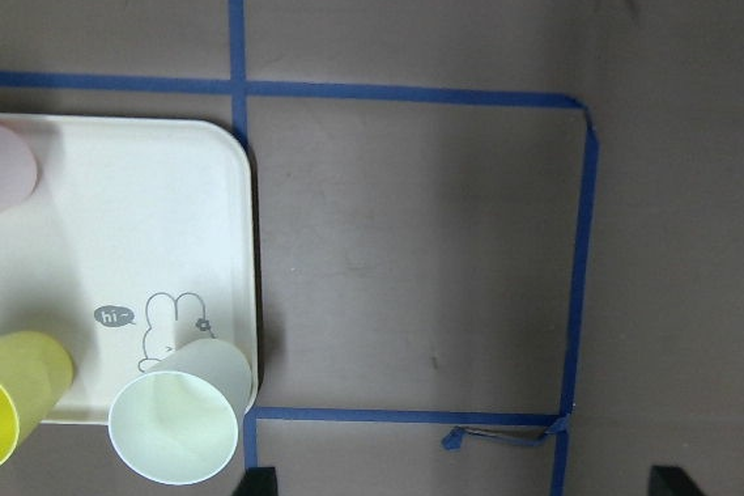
Q: State the lateral offset of the cup at [175, 418] with respect to the gripper tips. Use mm. A rough figure will do. Use a full sentence.
A: To be in line with the cup at [175, 418], the fingertips should slide 189 millimetres left.
Q: Is the cup at [175, 418] beyond where the jaws end up after a 100 millimetres advance along their pointing direction?
A: Yes
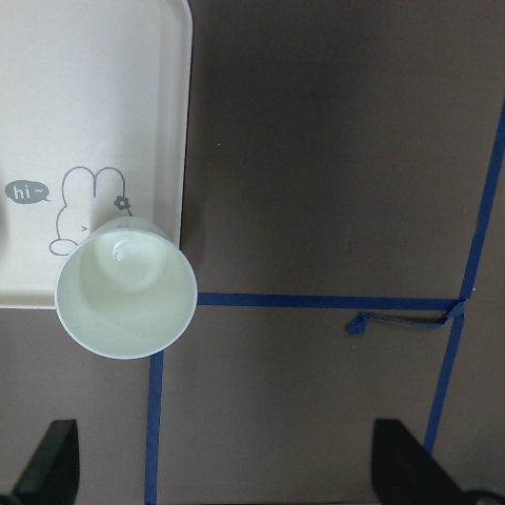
Q: State the lateral offset of the cup at [127, 283] with respect to the gripper tips. Use mm. A rough figure will do. Use a full sentence.
A: To be in line with the cup at [127, 283], the fingertips should slide 60 millimetres left.
Q: Is the cup at [127, 283] beyond where the jaws end up after a 100 millimetres advance along their pointing direction?
A: Yes
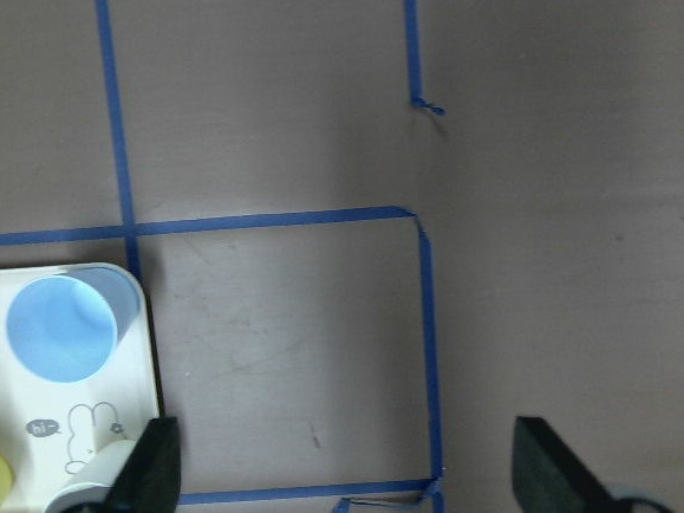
Q: State the lateral offset of the cup at [67, 320] with respect to the gripper tips. Use mm. A rough figure will do. Use a full sentence.
A: To be in line with the cup at [67, 320], the fingertips should slide 208 millimetres left.
Q: Is the cup at [67, 320] beyond where the jaws end up after a 600 millimetres advance along their pointing direction?
A: No
